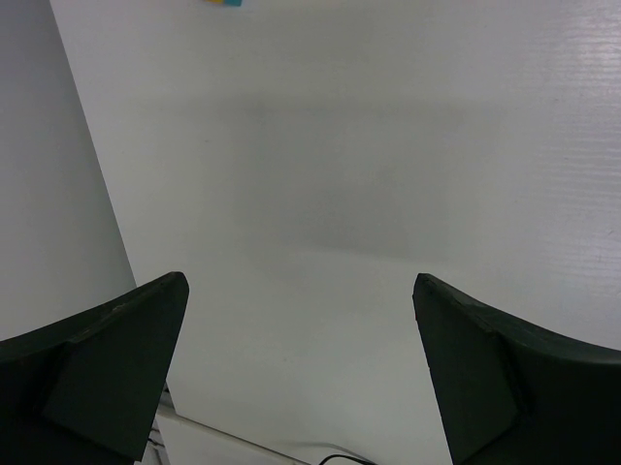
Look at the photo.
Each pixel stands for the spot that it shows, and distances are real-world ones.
Q: Determine the distance from pixel column 285, row 298 to pixel column 497, row 337.
A: 9.8 in
Q: the depth at pixel column 285, row 298?
A: 12.6 in
Q: Tell me the distance between the camera and pixel column 533, row 169.
A: 8.2 in
